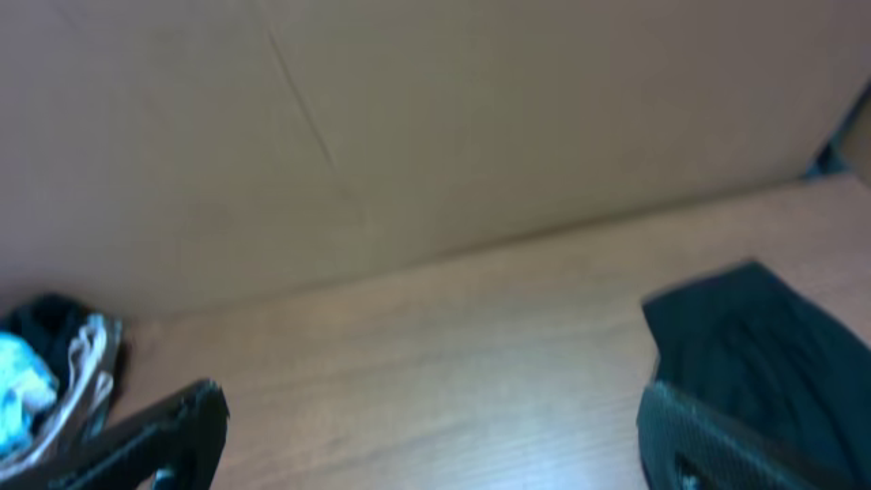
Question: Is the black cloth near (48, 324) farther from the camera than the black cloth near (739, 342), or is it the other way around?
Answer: the black cloth near (48, 324)

